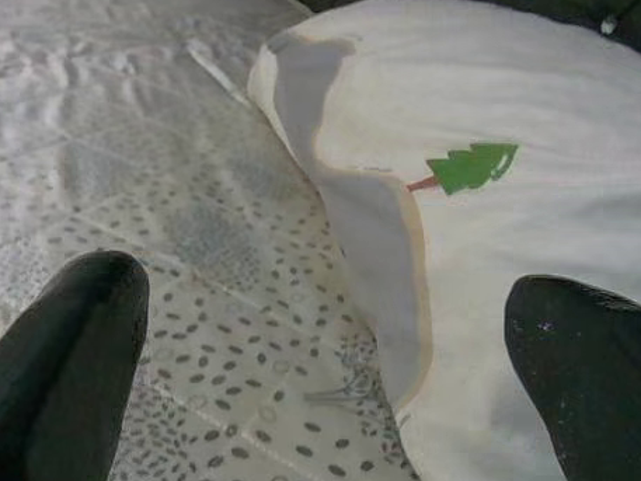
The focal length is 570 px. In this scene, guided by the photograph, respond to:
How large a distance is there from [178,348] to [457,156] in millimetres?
187

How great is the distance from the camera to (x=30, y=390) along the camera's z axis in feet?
0.198

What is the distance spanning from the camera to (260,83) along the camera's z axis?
62.0cm

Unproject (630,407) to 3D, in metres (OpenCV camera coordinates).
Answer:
(0.037, 0.020, 0.070)

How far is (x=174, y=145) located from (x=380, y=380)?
33.4 centimetres

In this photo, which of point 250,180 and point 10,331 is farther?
point 250,180

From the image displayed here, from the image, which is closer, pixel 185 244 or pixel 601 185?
pixel 601 185

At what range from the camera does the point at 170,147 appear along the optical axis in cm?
53.4

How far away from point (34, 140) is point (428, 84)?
1.118 ft

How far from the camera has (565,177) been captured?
0.285 m

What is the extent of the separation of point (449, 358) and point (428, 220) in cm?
7.7

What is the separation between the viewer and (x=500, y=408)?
0.243m

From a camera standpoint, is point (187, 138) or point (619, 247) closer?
point (619, 247)

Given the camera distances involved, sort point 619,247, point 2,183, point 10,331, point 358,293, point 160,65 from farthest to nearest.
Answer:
point 160,65 → point 2,183 → point 358,293 → point 619,247 → point 10,331

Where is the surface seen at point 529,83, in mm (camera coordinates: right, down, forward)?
(124, -94, 348)

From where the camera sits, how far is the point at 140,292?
0.097 meters

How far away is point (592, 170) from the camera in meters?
0.284

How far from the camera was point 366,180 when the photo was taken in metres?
0.360

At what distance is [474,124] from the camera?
33.2 cm

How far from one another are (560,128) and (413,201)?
85mm

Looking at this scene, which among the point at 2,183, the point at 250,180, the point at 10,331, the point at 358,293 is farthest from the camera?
the point at 250,180

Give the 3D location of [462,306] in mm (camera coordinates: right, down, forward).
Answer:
(65, 31, 268)

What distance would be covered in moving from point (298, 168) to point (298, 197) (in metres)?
0.060
